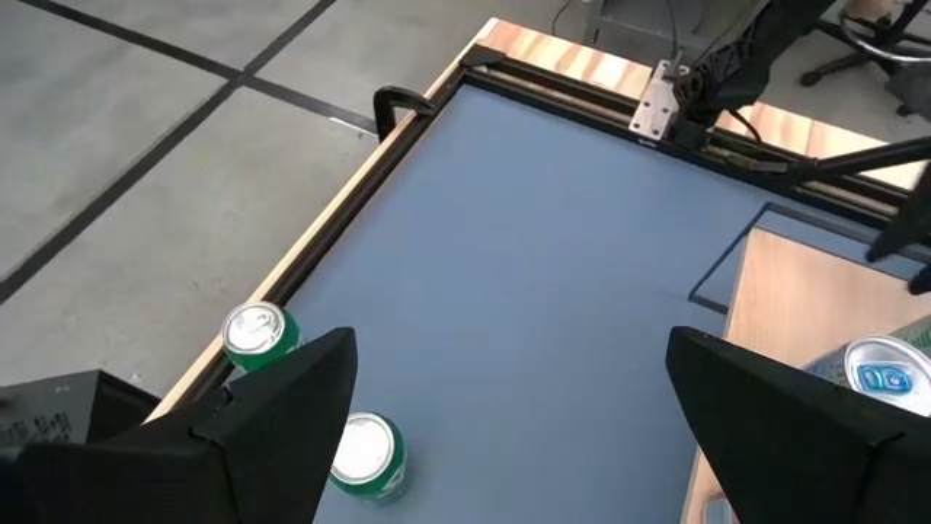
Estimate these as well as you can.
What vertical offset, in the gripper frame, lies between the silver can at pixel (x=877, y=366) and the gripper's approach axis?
8.9 centimetres down
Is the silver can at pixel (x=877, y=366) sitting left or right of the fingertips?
right
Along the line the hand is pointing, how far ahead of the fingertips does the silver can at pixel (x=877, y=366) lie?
13.5 centimetres
